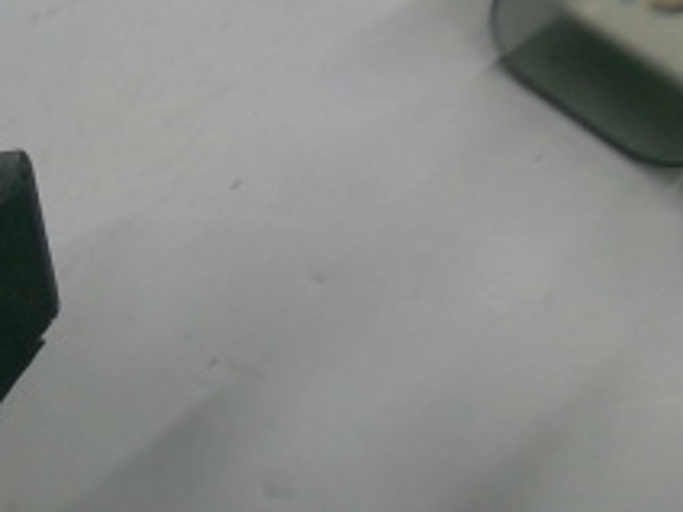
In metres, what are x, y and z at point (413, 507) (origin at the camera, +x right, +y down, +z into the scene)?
(0.012, 0.041, 0.115)

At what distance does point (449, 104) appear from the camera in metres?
0.164

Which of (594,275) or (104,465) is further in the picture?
(594,275)

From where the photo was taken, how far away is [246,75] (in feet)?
0.534

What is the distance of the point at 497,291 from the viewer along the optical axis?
0.449ft

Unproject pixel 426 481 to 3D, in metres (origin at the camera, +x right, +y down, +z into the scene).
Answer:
(0.014, 0.037, 0.118)

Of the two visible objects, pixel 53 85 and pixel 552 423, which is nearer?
pixel 552 423

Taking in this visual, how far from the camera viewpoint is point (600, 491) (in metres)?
0.119

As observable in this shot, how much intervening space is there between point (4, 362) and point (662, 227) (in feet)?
0.430

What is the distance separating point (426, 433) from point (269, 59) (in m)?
0.095

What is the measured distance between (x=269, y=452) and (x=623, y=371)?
0.067 meters

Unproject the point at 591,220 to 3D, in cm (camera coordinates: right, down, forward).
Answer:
(5.4, -0.8, 14.9)

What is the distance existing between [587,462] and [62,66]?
0.452 feet

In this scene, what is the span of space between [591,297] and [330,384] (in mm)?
56

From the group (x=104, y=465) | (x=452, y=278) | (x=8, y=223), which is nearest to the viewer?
(x=8, y=223)

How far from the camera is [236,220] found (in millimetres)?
141

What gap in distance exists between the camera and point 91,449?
0.115 metres

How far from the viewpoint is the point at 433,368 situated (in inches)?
5.02

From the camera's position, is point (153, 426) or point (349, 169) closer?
point (153, 426)

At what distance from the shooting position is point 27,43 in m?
0.162

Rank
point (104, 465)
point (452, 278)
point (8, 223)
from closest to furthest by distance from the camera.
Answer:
point (8, 223), point (104, 465), point (452, 278)

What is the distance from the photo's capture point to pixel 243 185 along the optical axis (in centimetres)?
14.6
